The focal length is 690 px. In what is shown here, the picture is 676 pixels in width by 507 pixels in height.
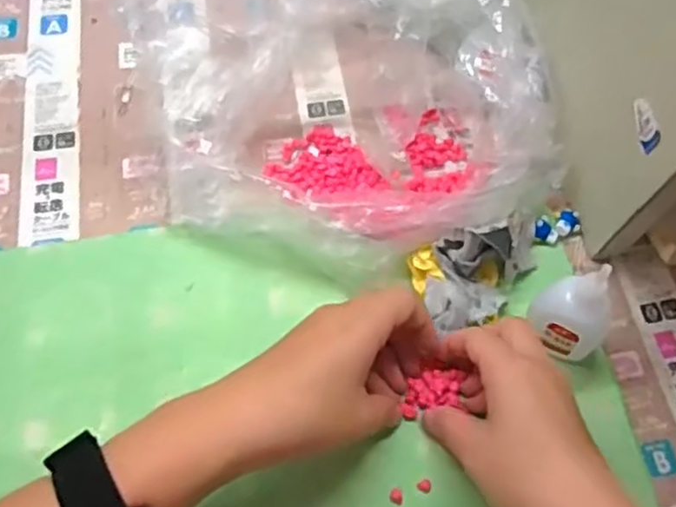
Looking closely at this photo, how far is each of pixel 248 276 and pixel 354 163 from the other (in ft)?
0.349

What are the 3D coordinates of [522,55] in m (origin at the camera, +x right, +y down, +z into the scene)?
(0.128, -0.138, 0.457)

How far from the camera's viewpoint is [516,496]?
336 mm

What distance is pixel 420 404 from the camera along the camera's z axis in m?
0.423

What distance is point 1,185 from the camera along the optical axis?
1.557ft

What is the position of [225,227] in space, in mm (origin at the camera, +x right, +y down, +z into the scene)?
(-70, -20, 446)

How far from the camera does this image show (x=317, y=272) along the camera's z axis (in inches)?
17.81

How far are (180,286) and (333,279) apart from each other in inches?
3.81

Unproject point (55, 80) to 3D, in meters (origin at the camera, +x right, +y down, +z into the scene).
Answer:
(-0.207, -0.130, 0.508)

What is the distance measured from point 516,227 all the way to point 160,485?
25.9 cm

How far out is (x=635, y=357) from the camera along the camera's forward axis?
446mm

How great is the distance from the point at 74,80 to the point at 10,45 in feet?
0.200

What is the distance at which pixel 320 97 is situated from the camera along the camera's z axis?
509 millimetres

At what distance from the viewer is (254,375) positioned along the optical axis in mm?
345

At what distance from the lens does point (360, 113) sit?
50.1 centimetres

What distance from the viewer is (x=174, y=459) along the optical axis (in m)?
0.318
